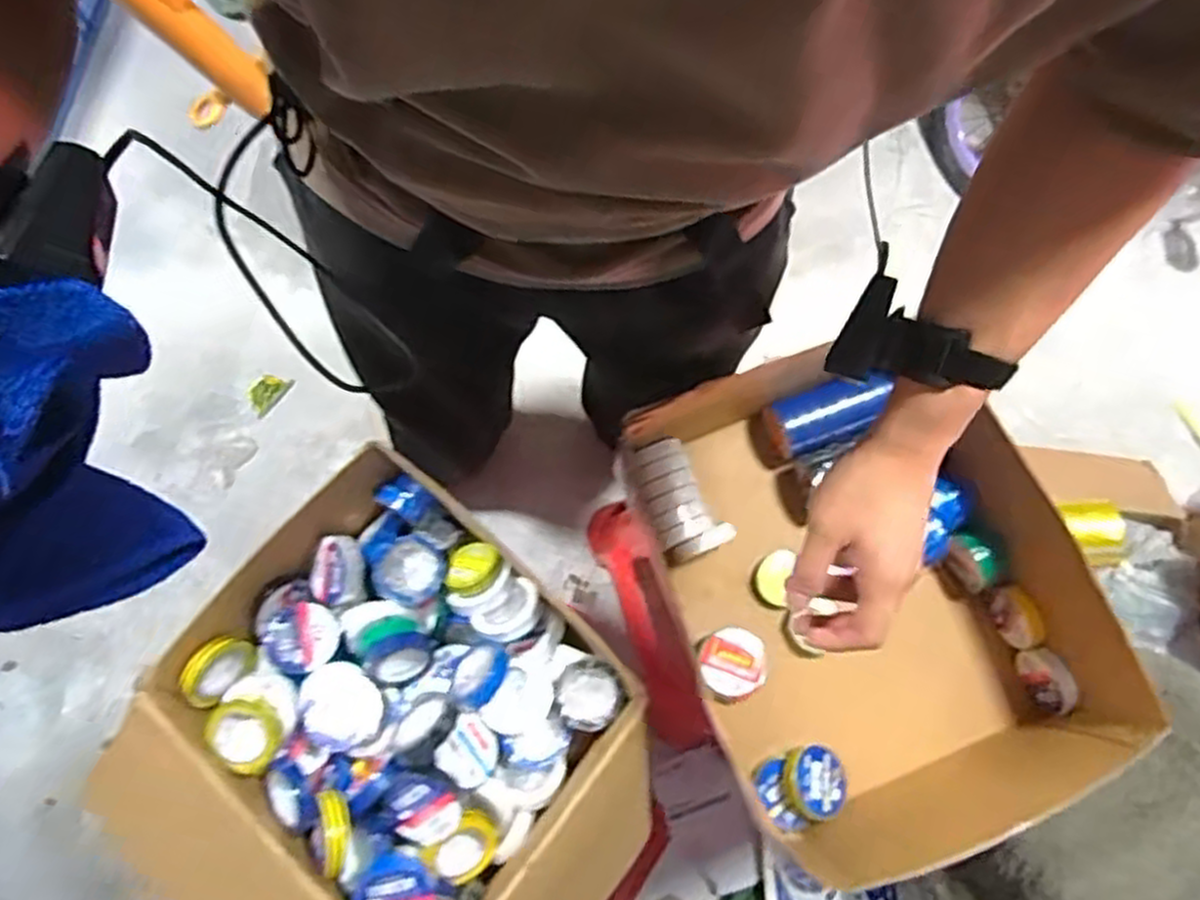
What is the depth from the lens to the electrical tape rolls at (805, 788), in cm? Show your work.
Edge pixels: (757, 805), (845, 770)
Real size across the line of sight ≈ 9.9 cm
Size in pixels = √((845 − 757)² + (805 − 770)²) = 95 px
Focal length ≈ 770 px
Distance from the camera = focal length × real size / size in pixels = 770 × 9.9 / 95 = 80.2 cm
